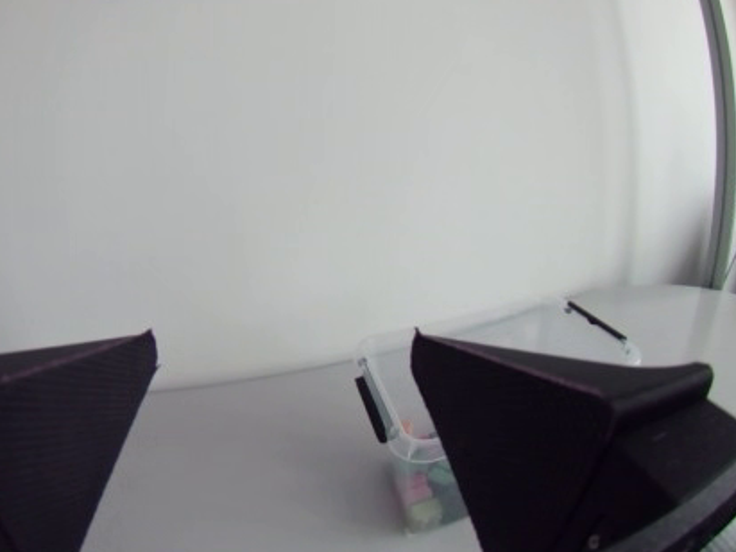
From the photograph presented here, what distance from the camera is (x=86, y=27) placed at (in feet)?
1.384

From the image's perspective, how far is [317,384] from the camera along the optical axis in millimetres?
676

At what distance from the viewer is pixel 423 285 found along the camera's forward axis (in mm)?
748

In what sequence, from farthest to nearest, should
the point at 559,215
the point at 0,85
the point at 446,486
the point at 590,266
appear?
the point at 590,266 → the point at 559,215 → the point at 0,85 → the point at 446,486

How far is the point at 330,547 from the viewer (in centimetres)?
37.5

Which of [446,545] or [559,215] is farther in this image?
[559,215]

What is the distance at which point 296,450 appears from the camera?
1.724 feet

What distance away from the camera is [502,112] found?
689 mm

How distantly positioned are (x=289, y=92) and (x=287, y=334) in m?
0.404

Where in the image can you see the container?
[387, 382]

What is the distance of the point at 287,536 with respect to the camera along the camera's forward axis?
1.270 ft

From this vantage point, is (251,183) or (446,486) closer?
(446,486)

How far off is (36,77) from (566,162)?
3.311 feet

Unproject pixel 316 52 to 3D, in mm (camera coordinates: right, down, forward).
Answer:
(-68, -342, 555)

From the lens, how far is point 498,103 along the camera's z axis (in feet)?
2.234

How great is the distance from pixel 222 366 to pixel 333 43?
0.579 metres

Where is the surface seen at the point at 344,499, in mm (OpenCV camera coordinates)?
(-16, 272, 443)

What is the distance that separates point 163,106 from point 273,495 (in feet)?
1.860
